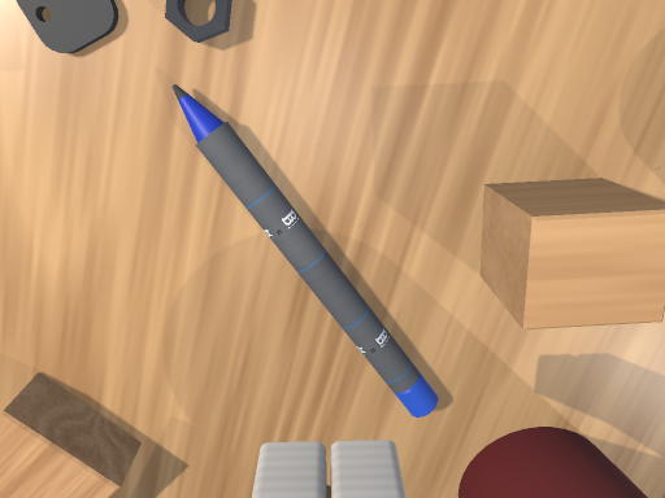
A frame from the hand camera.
- Give me the range from the camera to the marker seen at (305, 254). Answer in centimetres.
- 16.1 cm
- Can you tell how far the spot at pixel (188, 149) is from the camera in centimetres?
- 16.1 cm
- What's the camera's distance to the nut seen at (204, 31) in centimetres?
- 14.2 cm
- How far back from the lens is the spot at pixel (60, 438) in centimetres?
- 17.1 cm
- How far are the spot at pixel (622, 9) and the marker seen at (305, 254) from each other in centimetres?
- 11.8 cm
